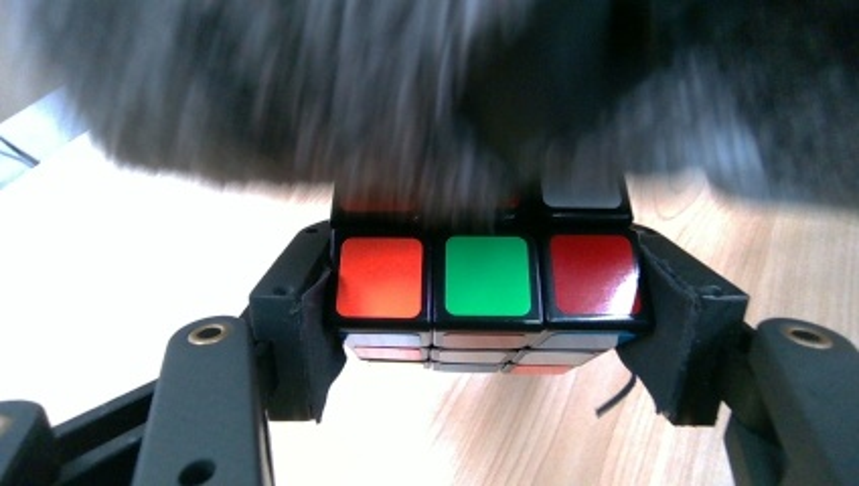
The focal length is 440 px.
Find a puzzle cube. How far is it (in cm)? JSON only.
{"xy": [487, 290], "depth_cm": 8.5}
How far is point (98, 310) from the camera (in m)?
0.261
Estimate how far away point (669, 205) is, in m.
0.237
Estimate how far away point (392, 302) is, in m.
0.085
